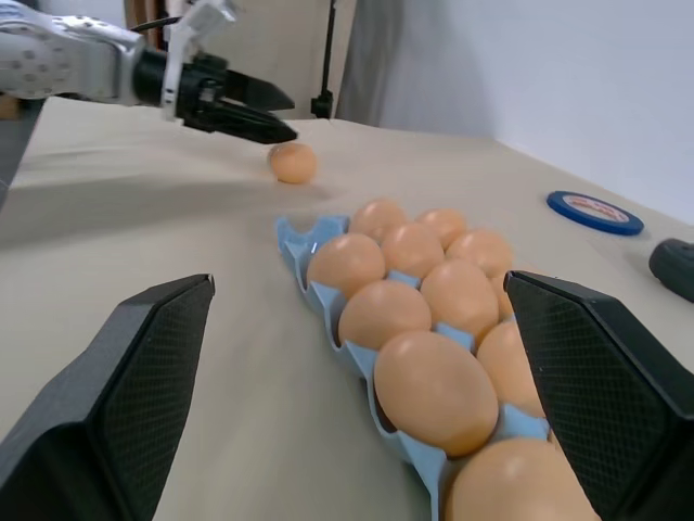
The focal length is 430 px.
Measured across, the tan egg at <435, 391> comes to 1.9 in.
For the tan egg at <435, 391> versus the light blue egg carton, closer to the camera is the tan egg.
